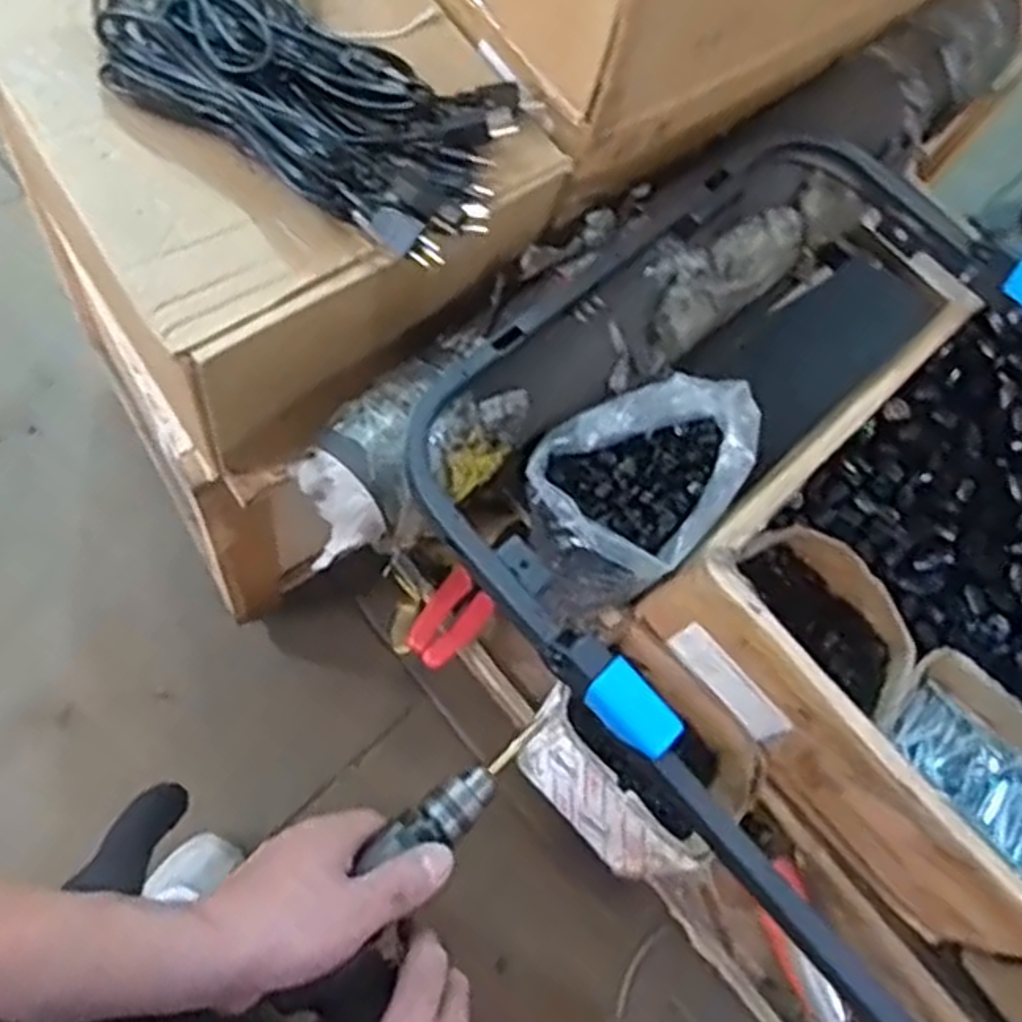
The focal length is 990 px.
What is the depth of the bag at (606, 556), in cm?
82.3
